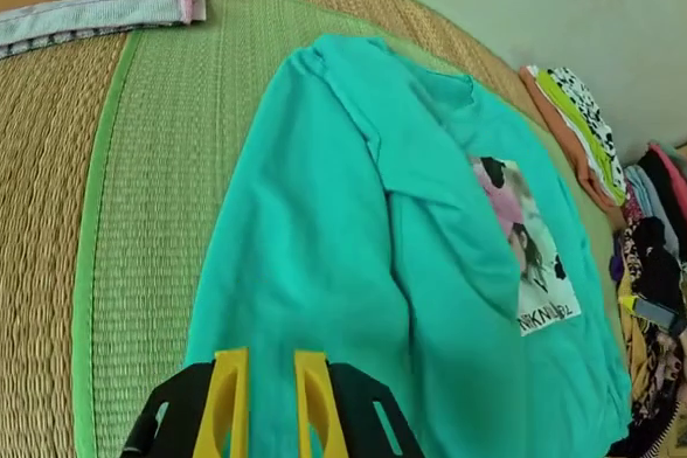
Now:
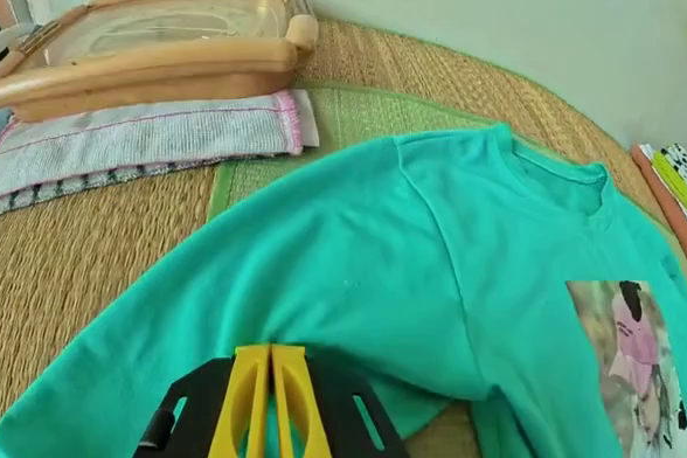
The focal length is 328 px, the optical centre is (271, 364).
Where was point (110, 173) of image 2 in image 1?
[50, 37]
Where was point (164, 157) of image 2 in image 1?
[91, 25]
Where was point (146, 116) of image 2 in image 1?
[79, 2]
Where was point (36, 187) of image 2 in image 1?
out of view
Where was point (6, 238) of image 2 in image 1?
out of view
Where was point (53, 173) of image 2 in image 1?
[6, 40]
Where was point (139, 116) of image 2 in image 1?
[73, 3]
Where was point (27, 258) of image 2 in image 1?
out of view
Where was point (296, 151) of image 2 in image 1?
[187, 21]
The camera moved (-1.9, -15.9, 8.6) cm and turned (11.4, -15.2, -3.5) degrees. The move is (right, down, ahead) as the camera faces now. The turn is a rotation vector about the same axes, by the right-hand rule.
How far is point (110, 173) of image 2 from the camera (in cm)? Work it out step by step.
Match in image 1: (50, 37)
Lens distortion: too large to triangulate
Depth by eye ≈ 23.2 cm
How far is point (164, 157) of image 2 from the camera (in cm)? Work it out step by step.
Match in image 1: (91, 25)
Lens distortion: too large to triangulate
Depth by eye ≈ 22.4 cm
